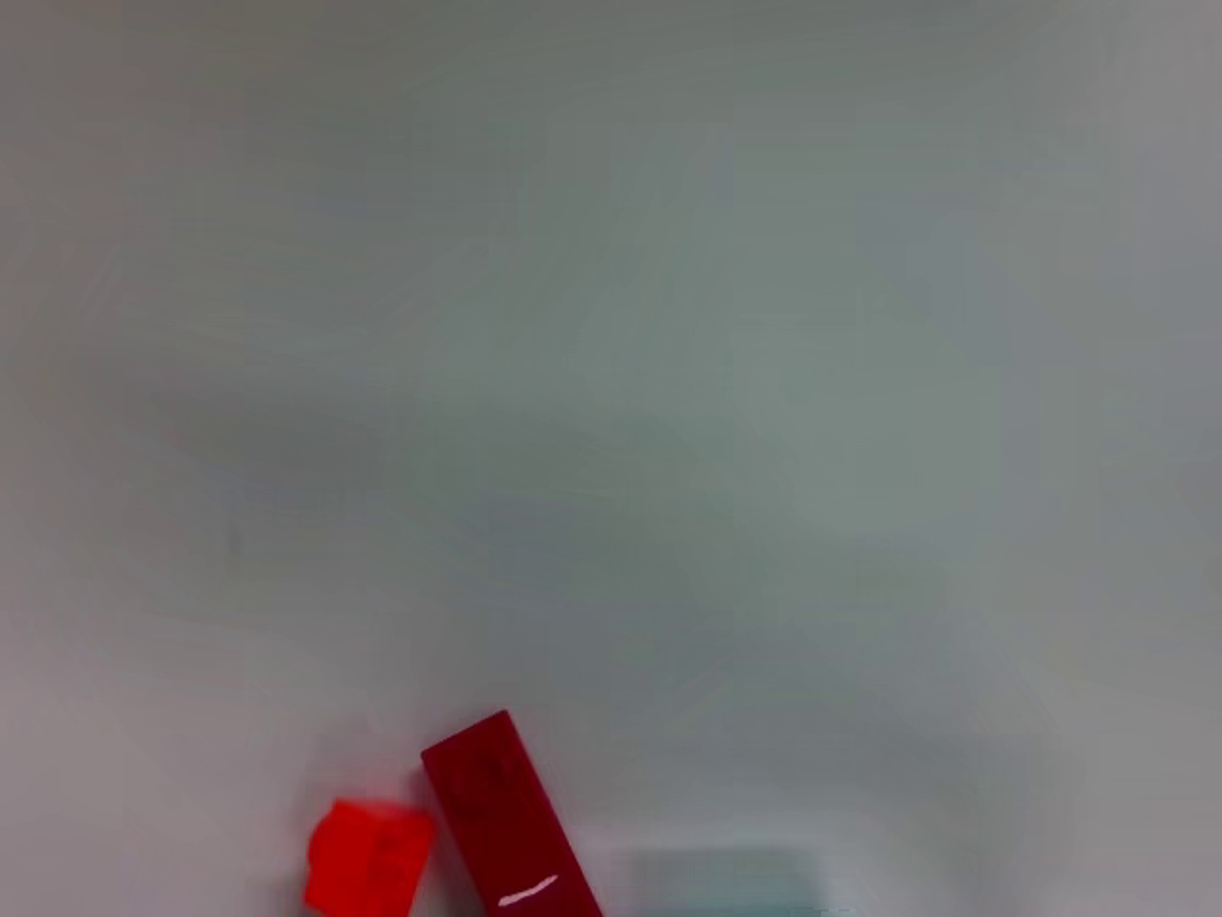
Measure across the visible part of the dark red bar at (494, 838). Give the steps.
Physical size ≈ 1.5 cm
Edges: (462, 854), (554, 811)
Size in the image = sqrt((554 - 462)^2 + (854 - 811)^2) = 102 px
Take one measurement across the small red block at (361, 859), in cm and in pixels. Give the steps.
Physical size ≈ 1.7 cm
Edges: (308, 855), (422, 865)
Size in the image = sqrt((422 - 308)^2 + (865 - 855)^2) = 114 px
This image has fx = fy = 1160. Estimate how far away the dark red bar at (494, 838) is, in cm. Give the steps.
Distance from the camera = focal length * physical size / size in the image = 1160 * 1.5 / 102 = 17.1 cm
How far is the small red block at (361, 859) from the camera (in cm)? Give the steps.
Distance from the camera = focal length * physical size / size in the image = 1160 * 1.7 / 114 = 17.3 cm
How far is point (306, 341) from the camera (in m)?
0.20
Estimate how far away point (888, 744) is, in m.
0.20
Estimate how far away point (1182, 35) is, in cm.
22.3
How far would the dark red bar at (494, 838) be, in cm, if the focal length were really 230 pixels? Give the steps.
Distance from the camera = focal length * physical size / size in the image = 230 * 1.5 / 102 = 3.4 cm
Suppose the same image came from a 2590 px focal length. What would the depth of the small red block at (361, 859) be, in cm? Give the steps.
Distance from the camera = focal length * physical size / size in the image = 2590 * 1.7 / 114 = 38.6 cm
